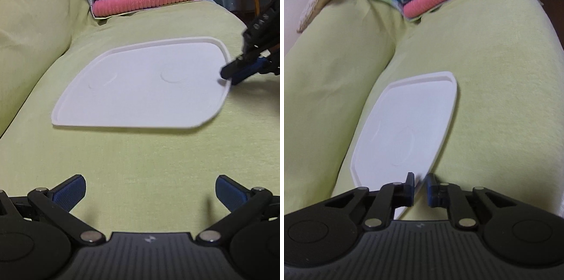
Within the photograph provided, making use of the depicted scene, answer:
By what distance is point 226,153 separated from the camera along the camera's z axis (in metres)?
0.192

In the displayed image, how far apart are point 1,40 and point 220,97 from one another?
59.4 cm

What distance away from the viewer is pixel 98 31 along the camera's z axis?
2.149 ft

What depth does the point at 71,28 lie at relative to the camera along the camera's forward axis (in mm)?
725

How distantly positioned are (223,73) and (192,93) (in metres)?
0.053

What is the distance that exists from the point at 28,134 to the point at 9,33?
0.388 m

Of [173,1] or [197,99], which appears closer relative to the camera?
[197,99]

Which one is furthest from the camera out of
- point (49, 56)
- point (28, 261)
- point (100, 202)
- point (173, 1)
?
point (173, 1)

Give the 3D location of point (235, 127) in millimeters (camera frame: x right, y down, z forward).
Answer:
(107, -13, 209)

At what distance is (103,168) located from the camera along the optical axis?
22.7cm

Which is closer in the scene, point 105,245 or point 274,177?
point 105,245

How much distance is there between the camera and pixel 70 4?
29.36 inches

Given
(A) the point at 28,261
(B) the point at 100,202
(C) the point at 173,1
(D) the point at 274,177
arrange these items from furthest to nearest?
(C) the point at 173,1
(B) the point at 100,202
(D) the point at 274,177
(A) the point at 28,261

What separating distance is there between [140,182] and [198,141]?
77mm

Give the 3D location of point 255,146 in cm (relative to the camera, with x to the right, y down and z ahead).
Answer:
(12.0, 0.8, 18.6)

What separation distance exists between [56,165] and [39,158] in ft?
0.142

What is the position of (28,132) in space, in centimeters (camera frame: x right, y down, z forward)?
(-20.7, -1.1, 33.4)

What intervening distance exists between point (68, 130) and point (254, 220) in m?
0.283

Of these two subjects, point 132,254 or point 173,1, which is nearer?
point 132,254

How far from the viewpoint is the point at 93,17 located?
83.0 cm

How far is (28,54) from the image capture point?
531 mm

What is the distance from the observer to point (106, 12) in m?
0.801

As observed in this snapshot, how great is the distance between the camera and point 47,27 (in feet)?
1.988
